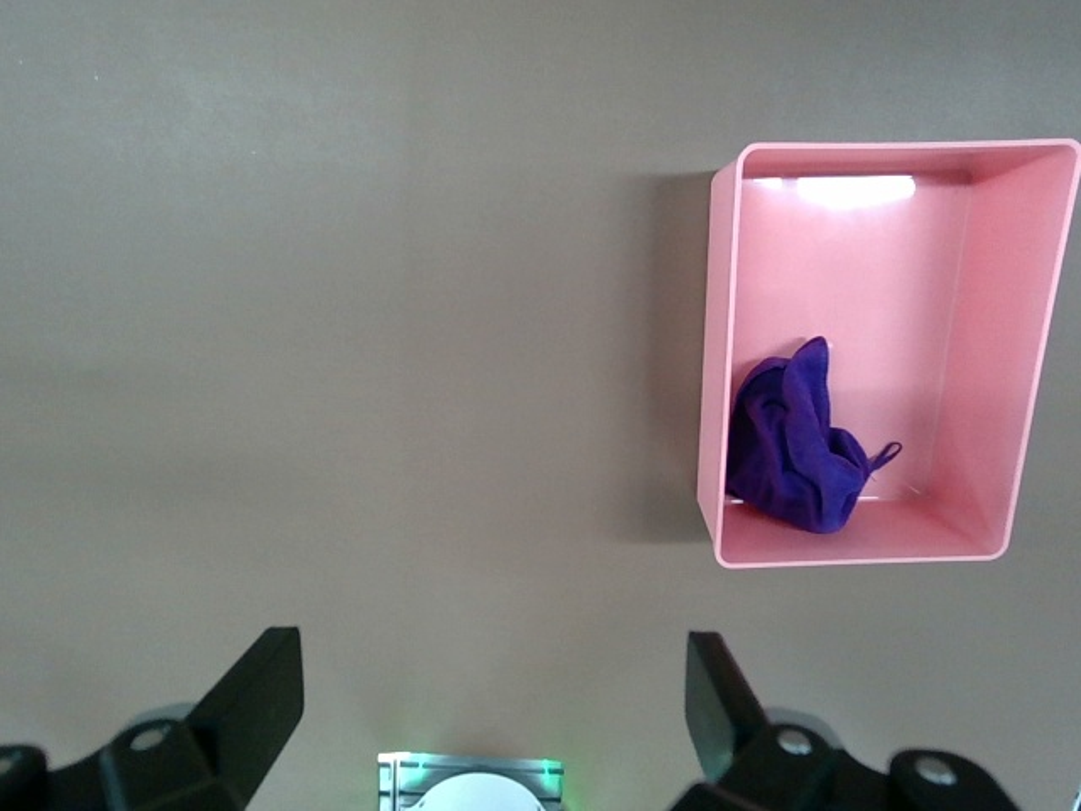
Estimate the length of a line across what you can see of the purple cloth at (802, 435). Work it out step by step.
Real size ≈ 12.7 cm
Endpoints: (740, 389), (865, 481)
Apparent size = √((865 − 740)² + (481 − 389)²) = 155 px
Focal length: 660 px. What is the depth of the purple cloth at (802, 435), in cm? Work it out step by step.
Distance from the camera = focal length × real size ÷ apparent size = 660 × 12.7 ÷ 155 = 54.1 cm
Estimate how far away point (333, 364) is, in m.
0.574
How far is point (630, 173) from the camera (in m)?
0.538
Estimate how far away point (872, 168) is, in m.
0.516
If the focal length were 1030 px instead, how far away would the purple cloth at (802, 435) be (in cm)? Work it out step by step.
Distance from the camera = focal length × real size ÷ apparent size = 1030 × 12.7 ÷ 155 = 84.4 cm
